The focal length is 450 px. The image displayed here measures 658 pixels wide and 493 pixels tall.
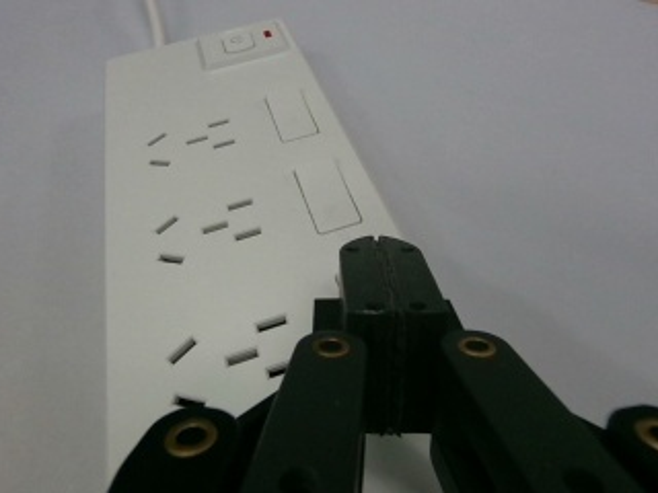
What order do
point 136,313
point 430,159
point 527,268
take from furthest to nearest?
point 430,159 → point 527,268 → point 136,313

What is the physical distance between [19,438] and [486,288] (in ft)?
0.472

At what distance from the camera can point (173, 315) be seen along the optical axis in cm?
11.9

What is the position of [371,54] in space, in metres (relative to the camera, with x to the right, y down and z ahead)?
(0.022, -0.099, 0.229)

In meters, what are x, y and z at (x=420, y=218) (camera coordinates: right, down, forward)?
(0.033, -0.010, 0.161)

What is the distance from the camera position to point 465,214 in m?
0.160

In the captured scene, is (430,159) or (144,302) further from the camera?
(430,159)

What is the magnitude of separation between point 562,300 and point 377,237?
65 millimetres

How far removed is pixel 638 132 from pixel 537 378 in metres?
0.163

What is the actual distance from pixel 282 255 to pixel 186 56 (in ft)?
0.401

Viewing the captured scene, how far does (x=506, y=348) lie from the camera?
0.230 feet

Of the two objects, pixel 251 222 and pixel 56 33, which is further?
pixel 56 33

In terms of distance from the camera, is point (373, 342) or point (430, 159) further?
point (430, 159)

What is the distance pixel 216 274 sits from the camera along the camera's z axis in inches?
4.91

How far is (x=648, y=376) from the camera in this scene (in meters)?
0.119

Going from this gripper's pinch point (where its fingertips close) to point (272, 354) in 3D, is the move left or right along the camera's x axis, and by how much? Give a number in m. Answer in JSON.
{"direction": "left", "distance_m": 0.024}

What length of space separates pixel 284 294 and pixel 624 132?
156mm

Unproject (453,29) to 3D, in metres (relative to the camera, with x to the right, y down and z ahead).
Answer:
(0.067, -0.116, 0.237)

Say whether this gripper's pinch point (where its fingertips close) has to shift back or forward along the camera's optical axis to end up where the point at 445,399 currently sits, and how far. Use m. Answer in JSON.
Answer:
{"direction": "back", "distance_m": 0.043}

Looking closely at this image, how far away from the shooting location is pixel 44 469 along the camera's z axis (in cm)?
12.1

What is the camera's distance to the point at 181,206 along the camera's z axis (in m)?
0.142

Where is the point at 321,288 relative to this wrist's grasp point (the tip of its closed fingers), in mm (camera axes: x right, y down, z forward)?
(-13, 4, 3)

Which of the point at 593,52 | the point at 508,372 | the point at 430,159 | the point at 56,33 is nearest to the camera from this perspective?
the point at 508,372

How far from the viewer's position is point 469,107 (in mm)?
196

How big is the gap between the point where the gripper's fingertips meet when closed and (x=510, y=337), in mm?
51

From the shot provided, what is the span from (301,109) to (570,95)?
0.122 metres

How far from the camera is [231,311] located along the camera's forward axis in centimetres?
11.7
